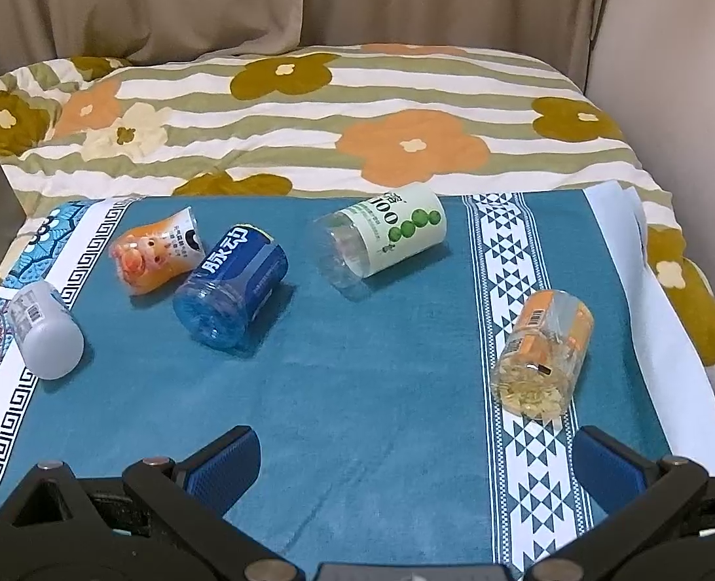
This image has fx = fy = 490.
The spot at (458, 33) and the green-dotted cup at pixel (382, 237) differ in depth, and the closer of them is the green-dotted cup at pixel (382, 237).
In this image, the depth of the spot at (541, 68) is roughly 121 cm.
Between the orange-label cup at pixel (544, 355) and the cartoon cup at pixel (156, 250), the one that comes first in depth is the orange-label cup.
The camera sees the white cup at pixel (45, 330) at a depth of 34 cm.
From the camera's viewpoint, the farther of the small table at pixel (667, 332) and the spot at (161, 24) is the spot at (161, 24).
